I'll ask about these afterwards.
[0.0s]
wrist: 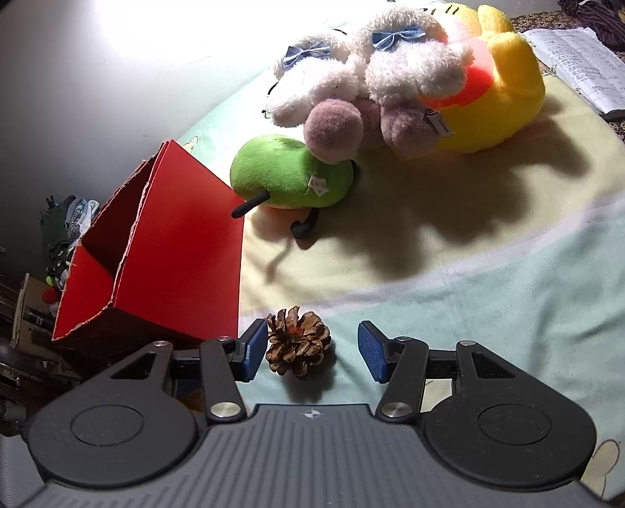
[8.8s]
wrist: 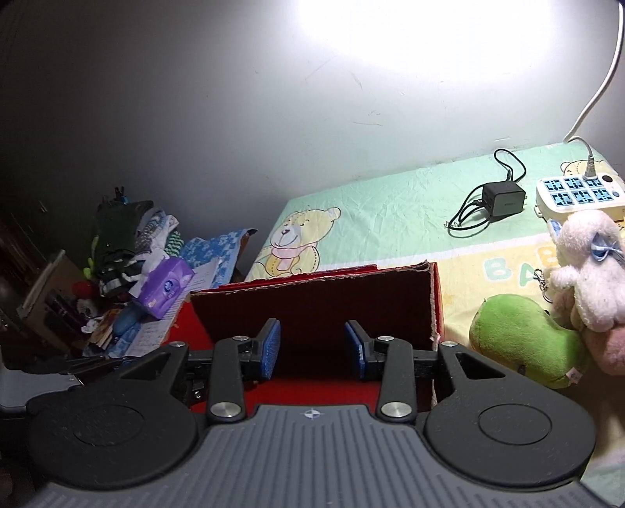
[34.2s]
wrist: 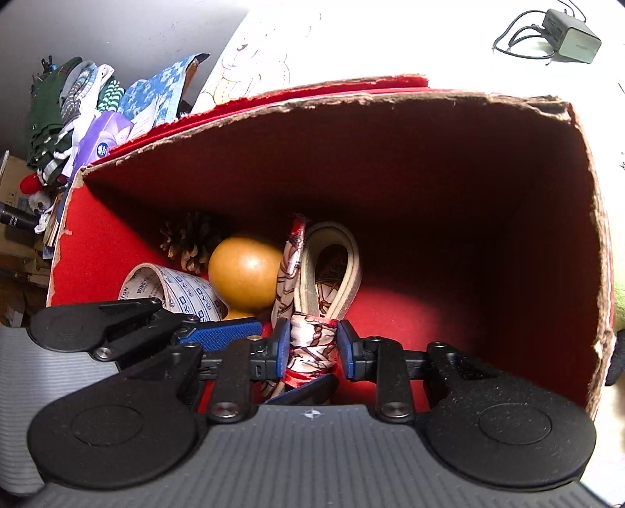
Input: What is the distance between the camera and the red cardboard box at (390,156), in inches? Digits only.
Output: 4.2
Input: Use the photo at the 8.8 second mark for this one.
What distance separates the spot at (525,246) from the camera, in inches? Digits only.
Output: 12.9
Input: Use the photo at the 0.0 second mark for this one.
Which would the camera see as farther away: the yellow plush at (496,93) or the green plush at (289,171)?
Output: green plush
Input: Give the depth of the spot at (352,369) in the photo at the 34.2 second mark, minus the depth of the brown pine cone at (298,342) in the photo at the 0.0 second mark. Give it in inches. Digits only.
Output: -3.1
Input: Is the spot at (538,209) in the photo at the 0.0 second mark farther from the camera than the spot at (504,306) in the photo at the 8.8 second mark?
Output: Nope
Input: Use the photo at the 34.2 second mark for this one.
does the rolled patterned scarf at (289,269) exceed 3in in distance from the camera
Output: Yep
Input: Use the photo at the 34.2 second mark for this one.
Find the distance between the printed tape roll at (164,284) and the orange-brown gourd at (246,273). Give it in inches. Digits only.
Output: 2.6
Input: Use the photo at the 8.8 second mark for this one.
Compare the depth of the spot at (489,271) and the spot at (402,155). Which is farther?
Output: spot at (402,155)
